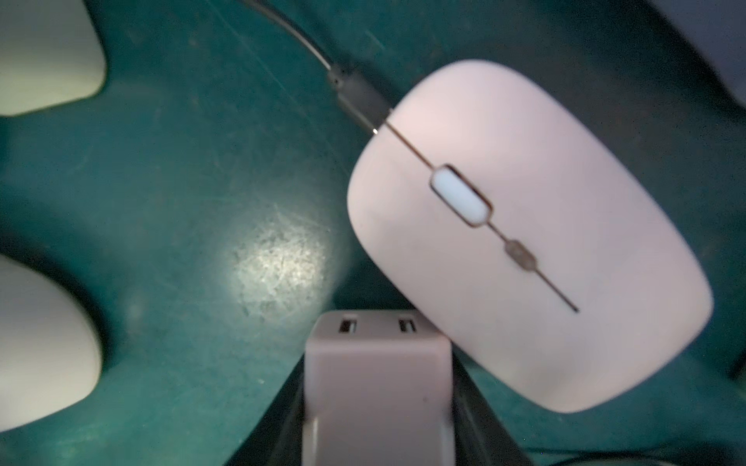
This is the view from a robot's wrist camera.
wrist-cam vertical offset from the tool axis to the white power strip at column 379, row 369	2.3 cm up
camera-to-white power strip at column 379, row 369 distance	7.1 cm
